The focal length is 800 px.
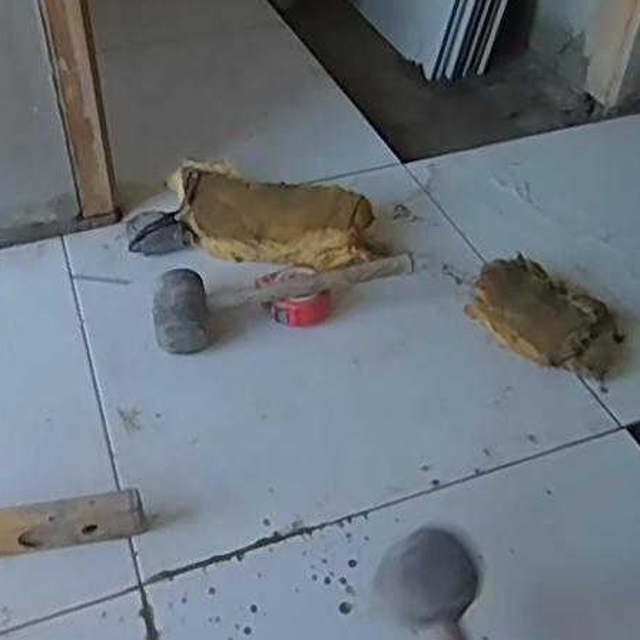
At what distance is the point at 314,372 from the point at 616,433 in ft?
1.028

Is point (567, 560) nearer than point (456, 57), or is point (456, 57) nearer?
point (567, 560)

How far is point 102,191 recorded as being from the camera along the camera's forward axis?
102.5cm

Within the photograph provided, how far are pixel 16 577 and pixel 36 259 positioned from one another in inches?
16.56

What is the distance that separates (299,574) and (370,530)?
0.077 m

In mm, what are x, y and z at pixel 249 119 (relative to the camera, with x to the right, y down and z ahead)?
(-114, -326, 1264)

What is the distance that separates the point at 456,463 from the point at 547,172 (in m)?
0.516

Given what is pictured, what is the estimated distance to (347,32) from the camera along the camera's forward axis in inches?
62.04

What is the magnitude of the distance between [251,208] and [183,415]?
29.7cm

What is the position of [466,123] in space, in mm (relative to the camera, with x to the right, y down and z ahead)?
(251, -342, 1375)

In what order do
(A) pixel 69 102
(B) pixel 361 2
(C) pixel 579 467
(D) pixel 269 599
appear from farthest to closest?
(B) pixel 361 2, (A) pixel 69 102, (C) pixel 579 467, (D) pixel 269 599

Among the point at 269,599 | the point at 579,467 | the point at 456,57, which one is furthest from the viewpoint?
the point at 456,57

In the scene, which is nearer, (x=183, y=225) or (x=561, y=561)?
(x=561, y=561)

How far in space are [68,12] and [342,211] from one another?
39.9 cm

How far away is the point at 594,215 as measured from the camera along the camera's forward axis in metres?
1.094

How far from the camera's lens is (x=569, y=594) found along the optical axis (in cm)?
73.7

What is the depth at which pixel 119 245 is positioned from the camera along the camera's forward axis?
3.362 ft

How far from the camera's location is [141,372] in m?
0.879

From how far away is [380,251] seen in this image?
3.423 ft

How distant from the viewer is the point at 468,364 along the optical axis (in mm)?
911

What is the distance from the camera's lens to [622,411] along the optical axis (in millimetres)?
890

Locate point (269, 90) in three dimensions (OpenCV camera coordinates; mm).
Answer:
(-84, -385, 1306)

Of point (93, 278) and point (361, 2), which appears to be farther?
point (361, 2)
